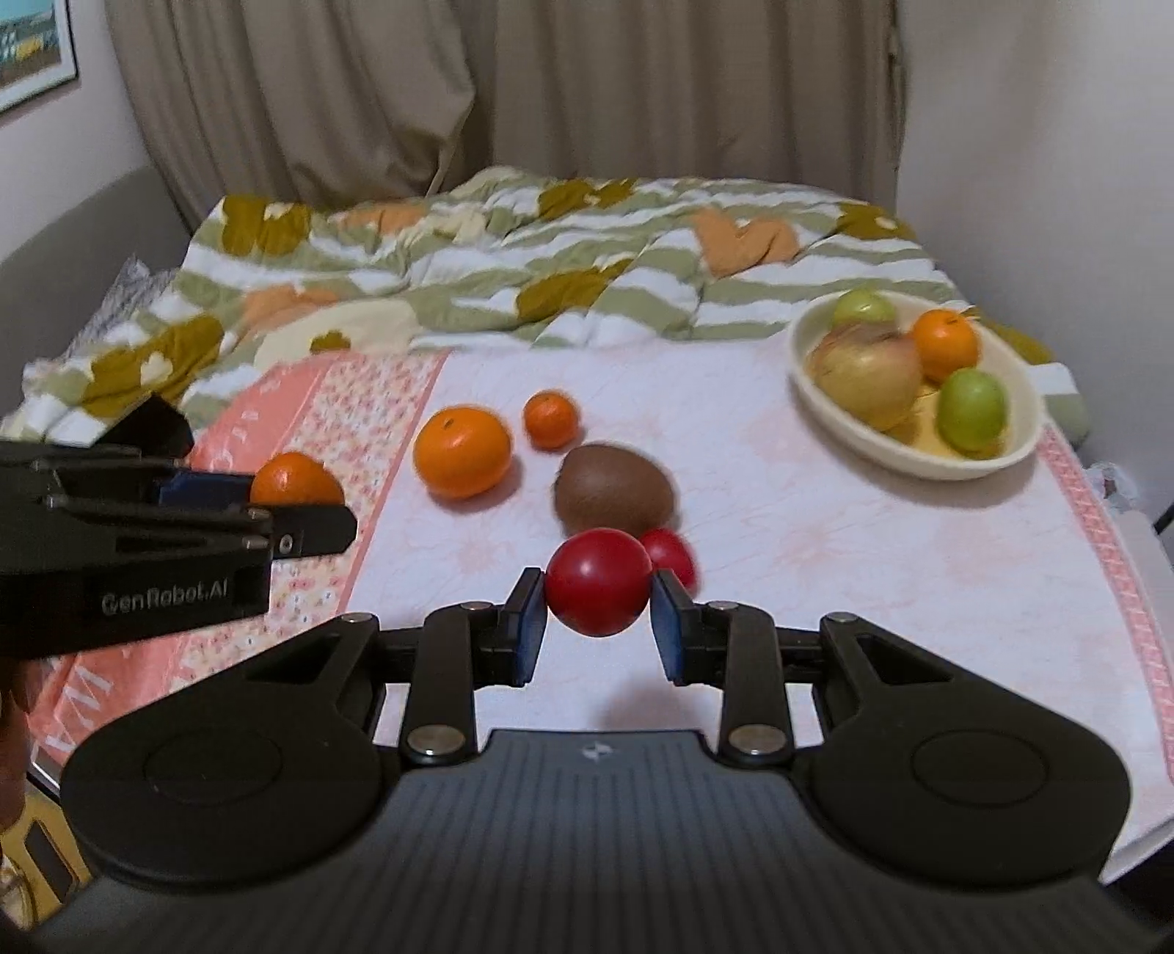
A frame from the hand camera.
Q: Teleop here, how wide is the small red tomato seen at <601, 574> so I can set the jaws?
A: 2.5 cm.
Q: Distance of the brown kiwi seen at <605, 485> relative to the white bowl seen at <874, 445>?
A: 15.4 cm.
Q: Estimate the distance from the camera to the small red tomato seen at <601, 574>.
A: 12.4 cm.
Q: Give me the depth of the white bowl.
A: 28.1 cm.
